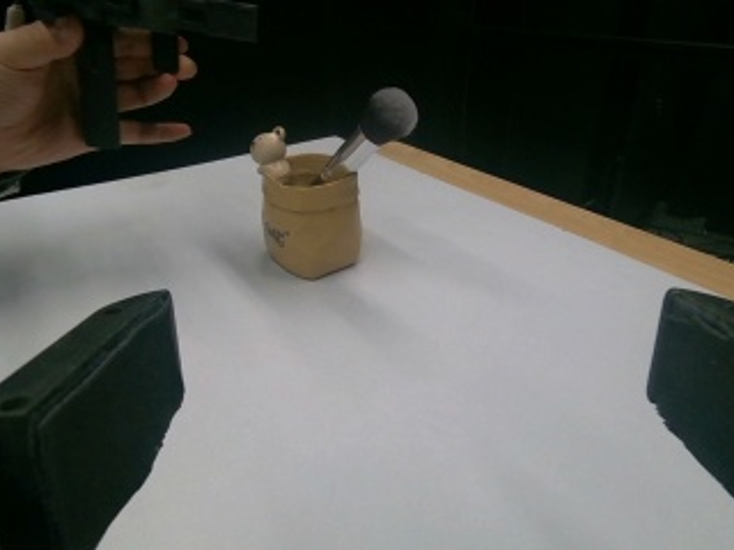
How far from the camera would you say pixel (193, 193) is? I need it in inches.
Estimated at 21.5 inches.
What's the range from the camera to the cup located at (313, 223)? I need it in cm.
About 36.4 centimetres.
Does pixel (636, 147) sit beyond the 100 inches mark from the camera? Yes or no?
No.
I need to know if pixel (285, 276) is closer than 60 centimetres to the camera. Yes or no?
Yes.
